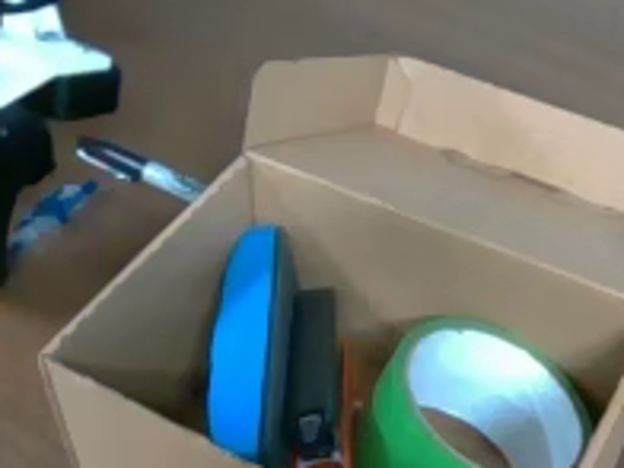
Question: Is the spot at pixel (415, 14) more in the foreground than the spot at pixel (600, 345)? Return a boolean.
Answer: false

Question: Is the spot at pixel (574, 39) more in the foreground than the spot at pixel (517, 444)? Return a boolean.
Answer: false

Question: Is the spot at pixel (434, 218) more in the foreground than the spot at pixel (183, 154)? Return a boolean.
Answer: true

Question: From this vantage point, how far off is the spot at pixel (386, 97) (inches)? Just the number.
Answer: 22.2

